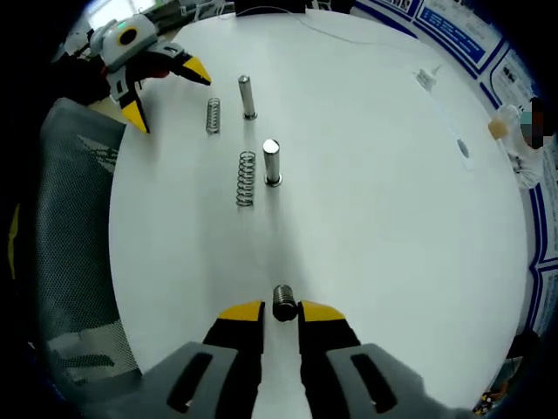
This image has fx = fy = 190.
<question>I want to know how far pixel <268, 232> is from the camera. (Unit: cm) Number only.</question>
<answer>16.5</answer>
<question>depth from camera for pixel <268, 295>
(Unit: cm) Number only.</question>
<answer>15.3</answer>
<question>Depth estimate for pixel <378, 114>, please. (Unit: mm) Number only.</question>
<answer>201</answer>
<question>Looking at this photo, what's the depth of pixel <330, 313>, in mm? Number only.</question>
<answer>81</answer>
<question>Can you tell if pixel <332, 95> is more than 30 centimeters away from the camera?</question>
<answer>no</answer>
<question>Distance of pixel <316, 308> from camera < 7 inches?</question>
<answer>yes</answer>
